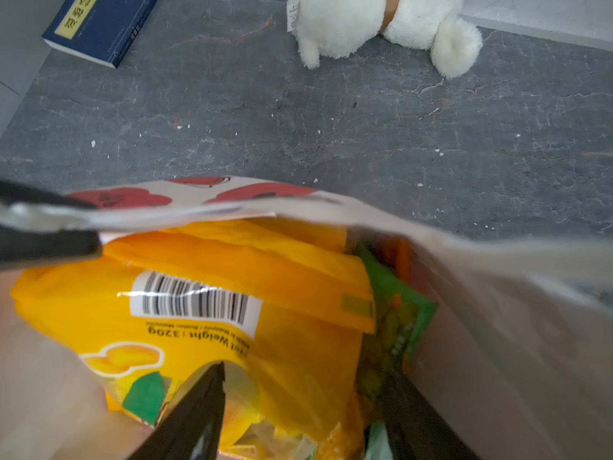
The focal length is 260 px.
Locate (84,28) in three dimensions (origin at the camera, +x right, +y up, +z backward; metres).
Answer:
(-0.358, 0.305, -0.413)

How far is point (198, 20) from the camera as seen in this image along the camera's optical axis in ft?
1.378

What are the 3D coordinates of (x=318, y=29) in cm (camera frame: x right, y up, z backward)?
(1.6, 24.5, -33.6)

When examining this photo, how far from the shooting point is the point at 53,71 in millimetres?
413

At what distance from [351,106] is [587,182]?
1.041ft

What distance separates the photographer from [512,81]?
1.207 feet

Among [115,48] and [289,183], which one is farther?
[115,48]

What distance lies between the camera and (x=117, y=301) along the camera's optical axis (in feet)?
0.315

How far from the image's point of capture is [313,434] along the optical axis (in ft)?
0.354

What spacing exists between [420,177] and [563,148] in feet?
0.628

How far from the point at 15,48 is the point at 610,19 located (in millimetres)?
927

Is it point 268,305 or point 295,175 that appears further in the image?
point 295,175

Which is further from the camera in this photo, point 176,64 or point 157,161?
point 176,64

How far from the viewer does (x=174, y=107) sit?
1.263ft

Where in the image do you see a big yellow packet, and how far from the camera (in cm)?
(231, 286), 9.2 cm

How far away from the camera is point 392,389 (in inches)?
3.19

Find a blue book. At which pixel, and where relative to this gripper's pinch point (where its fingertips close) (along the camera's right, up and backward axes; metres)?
[99, 28], offset (-0.332, 0.357, -0.319)

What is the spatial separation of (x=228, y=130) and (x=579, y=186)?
471 millimetres

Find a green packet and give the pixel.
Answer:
(398, 314)

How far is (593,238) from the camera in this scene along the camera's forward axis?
0.313 metres
